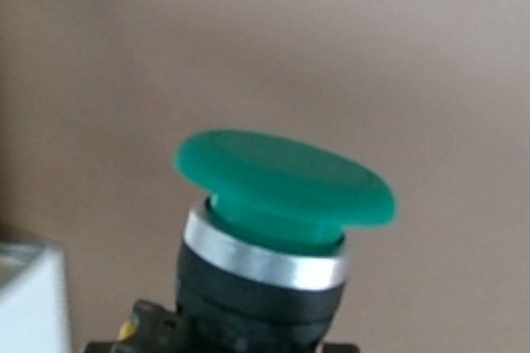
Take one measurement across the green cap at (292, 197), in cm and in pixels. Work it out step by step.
Real size ≈ 3.6 cm
Edges: (177, 166), (386, 223)
Apparent size = √((386 − 177)² + (223 − 166)²) = 217 px
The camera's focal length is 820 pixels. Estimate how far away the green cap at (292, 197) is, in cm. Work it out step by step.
Depth = focal length × real size / apparent size = 820 × 3.6 / 217 = 13.6 cm
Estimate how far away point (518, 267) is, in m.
0.486
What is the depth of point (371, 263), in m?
0.498
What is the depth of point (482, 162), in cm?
47.7
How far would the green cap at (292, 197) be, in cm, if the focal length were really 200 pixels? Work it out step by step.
Depth = focal length × real size / apparent size = 200 × 3.6 / 217 = 3.3 cm
